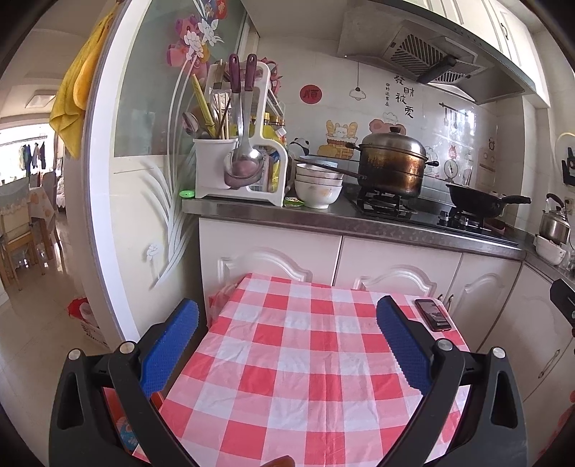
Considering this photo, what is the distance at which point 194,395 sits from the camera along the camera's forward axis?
255 mm

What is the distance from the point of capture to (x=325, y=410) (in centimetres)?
26.0

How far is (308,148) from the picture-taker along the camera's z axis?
3.263 ft

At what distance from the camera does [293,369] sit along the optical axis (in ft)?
1.106

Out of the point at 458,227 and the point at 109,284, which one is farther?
the point at 458,227

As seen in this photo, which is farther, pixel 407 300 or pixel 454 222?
pixel 454 222

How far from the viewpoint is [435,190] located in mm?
980

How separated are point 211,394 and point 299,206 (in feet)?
1.584

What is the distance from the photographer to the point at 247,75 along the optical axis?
0.419 m

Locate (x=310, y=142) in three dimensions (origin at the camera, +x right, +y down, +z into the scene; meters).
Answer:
(0.103, -0.455, 0.984)

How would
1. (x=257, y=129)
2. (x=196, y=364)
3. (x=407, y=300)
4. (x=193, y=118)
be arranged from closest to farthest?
(x=196, y=364)
(x=193, y=118)
(x=257, y=129)
(x=407, y=300)

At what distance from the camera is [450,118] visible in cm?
83.2

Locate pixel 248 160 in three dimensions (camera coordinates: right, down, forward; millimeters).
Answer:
(-91, -173, 468)

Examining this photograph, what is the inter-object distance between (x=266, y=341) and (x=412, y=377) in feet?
1.223

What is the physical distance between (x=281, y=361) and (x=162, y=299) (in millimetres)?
450

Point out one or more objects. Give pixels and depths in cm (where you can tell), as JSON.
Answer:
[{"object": "red-and-white checked cloth", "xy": [308, 363], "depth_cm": 35.2}, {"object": "dark red phone", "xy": [433, 314], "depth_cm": 47.6}, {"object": "partition wall", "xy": [104, 215], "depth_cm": 30.6}, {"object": "orange-red basin", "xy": [114, 402]}]

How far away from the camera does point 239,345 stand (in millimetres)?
377

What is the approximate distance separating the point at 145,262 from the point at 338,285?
548 millimetres
